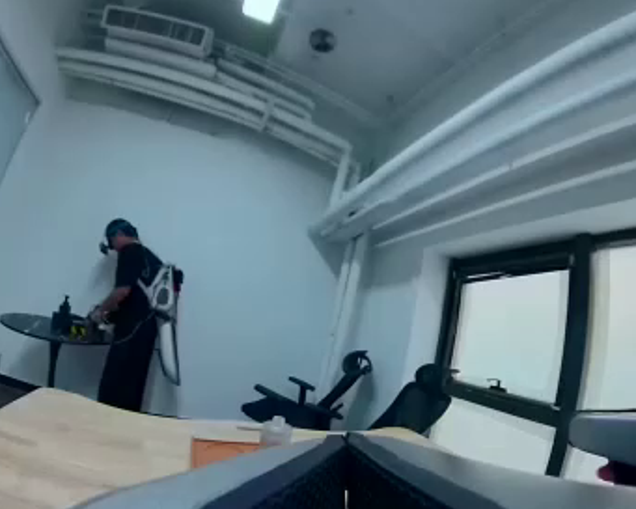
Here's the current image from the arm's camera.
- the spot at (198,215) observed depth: 2.32 m
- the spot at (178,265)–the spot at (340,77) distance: 2.17 m
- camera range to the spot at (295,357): 2.41 m
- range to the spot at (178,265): 2.17 m
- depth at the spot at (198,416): 2.00 m
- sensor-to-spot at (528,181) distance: 1.23 m
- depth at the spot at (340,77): 2.43 m
